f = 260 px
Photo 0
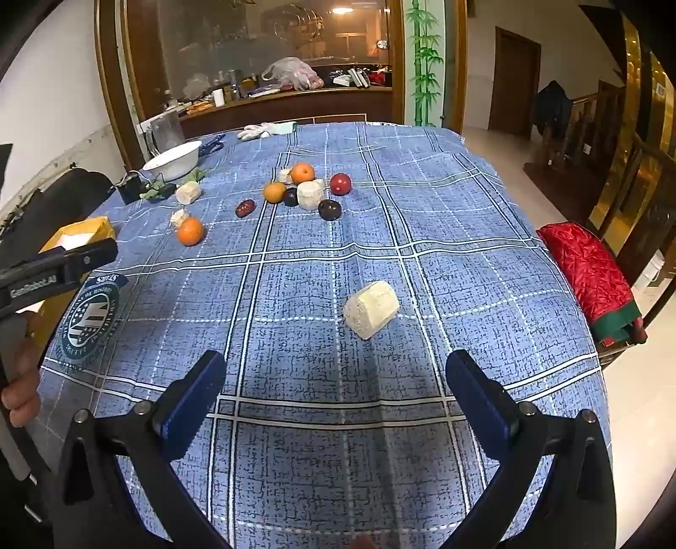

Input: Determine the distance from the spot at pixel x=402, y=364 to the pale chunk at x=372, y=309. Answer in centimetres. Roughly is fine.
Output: Around 4 cm.
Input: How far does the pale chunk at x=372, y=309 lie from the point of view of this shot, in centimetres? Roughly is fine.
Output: 18 cm from the camera.
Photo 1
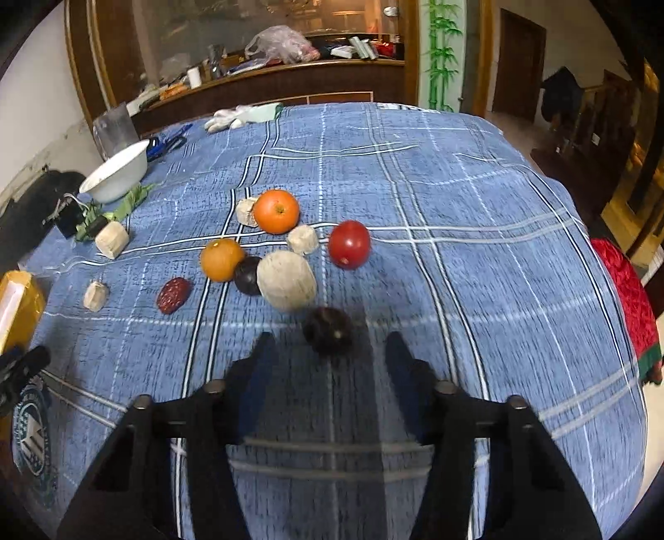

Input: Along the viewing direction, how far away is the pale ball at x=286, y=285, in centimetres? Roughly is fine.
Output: 14 cm or so.
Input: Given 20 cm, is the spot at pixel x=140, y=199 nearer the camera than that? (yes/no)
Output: no
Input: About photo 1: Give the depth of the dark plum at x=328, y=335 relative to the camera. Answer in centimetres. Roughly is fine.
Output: The dark plum at x=328, y=335 sits about 13 cm away.
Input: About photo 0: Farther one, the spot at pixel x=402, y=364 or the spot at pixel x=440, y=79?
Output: The spot at pixel x=440, y=79 is the farther one.
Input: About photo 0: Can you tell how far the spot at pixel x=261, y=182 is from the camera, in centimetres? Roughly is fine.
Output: Maybe 39 cm.
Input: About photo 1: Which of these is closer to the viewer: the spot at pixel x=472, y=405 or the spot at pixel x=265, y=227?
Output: Should be the spot at pixel x=472, y=405.
